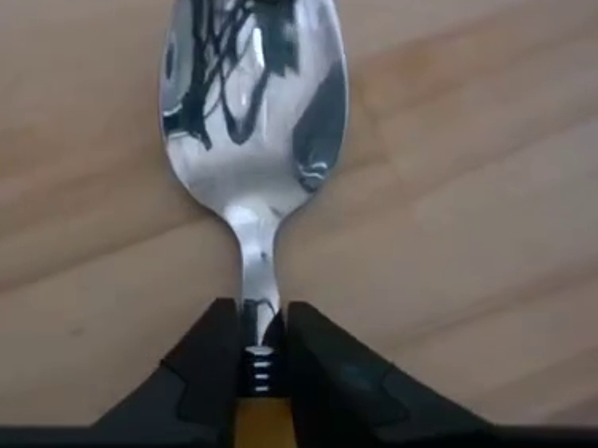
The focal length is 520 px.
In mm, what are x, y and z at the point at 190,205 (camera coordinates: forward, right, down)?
(105, -23, -4)

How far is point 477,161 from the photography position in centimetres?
12.0

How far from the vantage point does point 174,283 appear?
101 millimetres

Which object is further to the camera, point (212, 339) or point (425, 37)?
point (425, 37)

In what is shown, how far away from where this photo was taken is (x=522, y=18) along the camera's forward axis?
13.0 cm

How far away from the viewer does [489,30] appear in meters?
0.128

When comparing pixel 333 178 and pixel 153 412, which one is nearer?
pixel 153 412

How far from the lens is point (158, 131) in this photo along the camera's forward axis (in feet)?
0.348

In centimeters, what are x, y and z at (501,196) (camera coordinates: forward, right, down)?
(12.0, 4.3, -0.6)

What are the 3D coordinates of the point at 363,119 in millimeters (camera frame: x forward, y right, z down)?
(117, 13, -23)

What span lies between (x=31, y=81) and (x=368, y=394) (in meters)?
0.091

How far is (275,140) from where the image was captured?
103 mm

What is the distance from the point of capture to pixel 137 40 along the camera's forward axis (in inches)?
4.29

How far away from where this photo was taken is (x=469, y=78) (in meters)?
0.124

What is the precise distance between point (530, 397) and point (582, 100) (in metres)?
0.068

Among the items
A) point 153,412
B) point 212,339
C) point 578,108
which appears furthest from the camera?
point 578,108

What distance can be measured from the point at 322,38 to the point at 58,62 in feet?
0.182

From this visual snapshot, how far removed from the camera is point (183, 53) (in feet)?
0.335

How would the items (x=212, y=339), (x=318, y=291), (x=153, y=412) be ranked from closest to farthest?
(x=153, y=412) → (x=212, y=339) → (x=318, y=291)

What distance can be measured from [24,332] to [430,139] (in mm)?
94

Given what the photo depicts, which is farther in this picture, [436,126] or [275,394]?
[436,126]

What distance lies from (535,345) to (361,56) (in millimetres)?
72

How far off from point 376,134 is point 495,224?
3.2 cm
